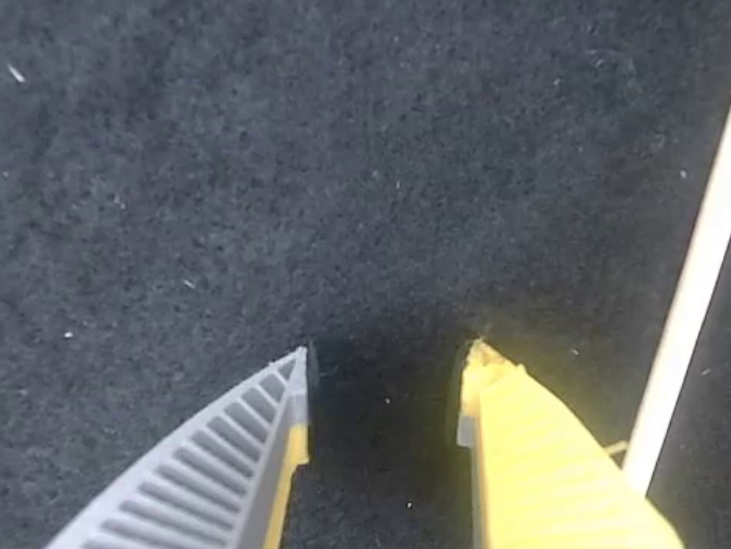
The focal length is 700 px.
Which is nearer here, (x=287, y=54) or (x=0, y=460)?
(x=287, y=54)

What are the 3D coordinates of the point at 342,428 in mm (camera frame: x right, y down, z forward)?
(-4, 29, 132)

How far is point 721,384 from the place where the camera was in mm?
130

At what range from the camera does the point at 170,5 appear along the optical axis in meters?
0.111

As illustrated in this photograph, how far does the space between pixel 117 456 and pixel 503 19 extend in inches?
4.08

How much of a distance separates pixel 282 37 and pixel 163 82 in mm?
21

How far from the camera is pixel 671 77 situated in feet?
0.373

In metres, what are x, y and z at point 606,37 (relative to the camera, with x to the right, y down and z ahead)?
(0.039, -0.038, 0.112)

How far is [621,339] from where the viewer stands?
0.127 metres

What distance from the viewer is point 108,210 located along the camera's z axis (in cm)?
12.0

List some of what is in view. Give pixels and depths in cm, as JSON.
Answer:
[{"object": "black counter", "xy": [224, 143], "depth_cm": 11.7}, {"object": "single chopstick", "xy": [727, 189], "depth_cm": 11.7}]

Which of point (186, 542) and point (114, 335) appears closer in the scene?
point (186, 542)

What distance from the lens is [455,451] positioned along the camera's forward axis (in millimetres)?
133

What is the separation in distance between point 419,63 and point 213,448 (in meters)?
0.067

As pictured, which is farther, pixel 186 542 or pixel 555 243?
pixel 555 243

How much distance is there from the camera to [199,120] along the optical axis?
0.116m

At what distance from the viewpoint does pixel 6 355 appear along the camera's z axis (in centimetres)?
12.7
